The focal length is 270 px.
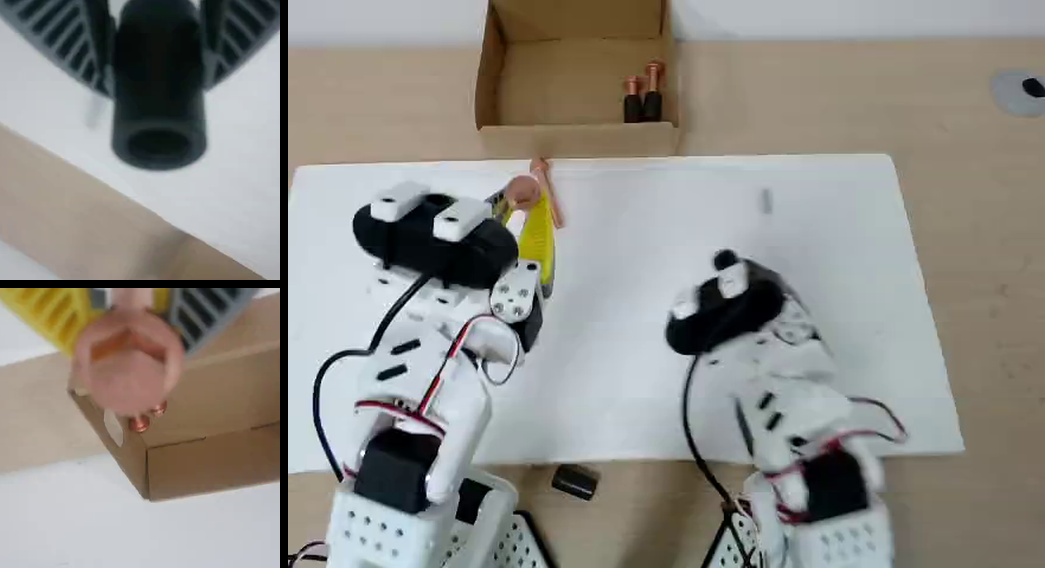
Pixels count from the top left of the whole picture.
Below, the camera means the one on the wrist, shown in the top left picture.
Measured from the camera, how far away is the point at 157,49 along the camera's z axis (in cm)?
8.0

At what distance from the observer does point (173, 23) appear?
0.08 m

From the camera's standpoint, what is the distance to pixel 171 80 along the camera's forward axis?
7.7 cm

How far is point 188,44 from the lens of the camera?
8.2 cm

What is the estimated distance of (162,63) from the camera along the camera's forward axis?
3.08 inches
